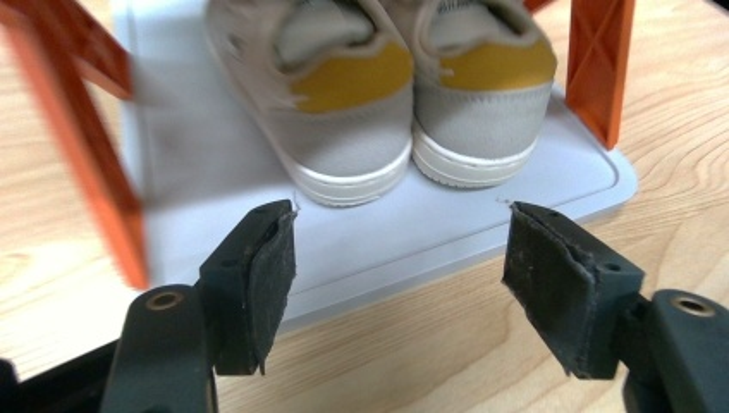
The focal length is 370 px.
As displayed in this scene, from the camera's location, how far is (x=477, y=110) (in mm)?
143

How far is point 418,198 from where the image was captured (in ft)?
0.59

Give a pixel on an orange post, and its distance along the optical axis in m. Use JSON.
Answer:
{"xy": [595, 64], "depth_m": 0.194}

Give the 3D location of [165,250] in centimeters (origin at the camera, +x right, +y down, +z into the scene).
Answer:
(-8.2, 1.8, 15.4)

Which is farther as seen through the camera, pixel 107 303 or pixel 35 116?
pixel 35 116

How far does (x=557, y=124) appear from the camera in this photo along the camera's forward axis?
21.0 cm

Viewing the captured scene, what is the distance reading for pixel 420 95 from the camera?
153mm

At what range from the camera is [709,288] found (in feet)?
0.57

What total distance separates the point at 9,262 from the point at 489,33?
0.718 feet

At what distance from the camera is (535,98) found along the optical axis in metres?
0.14

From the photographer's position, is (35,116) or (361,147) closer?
(361,147)

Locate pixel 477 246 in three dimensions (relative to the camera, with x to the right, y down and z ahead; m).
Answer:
(0.050, 0.018, 0.166)

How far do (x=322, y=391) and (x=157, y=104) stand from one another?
0.17 m

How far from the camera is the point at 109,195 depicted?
0.419 feet

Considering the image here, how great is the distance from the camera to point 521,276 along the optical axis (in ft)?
0.31

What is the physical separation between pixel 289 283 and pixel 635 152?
0.725 ft

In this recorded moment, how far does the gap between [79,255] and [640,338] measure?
19.5 cm

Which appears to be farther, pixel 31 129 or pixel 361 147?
pixel 31 129
